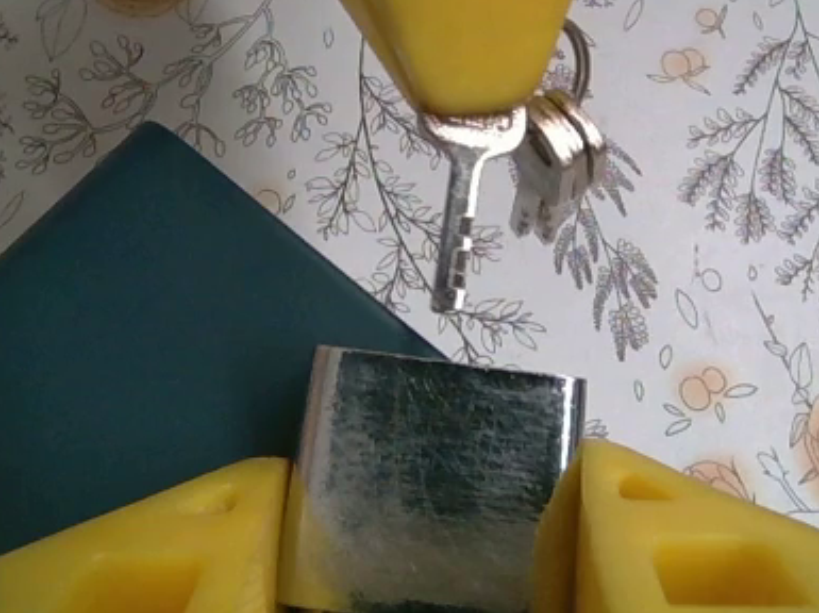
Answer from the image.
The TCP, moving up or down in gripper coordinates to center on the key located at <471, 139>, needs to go 1.2 inches up.
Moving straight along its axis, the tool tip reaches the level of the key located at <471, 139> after 1 inch.
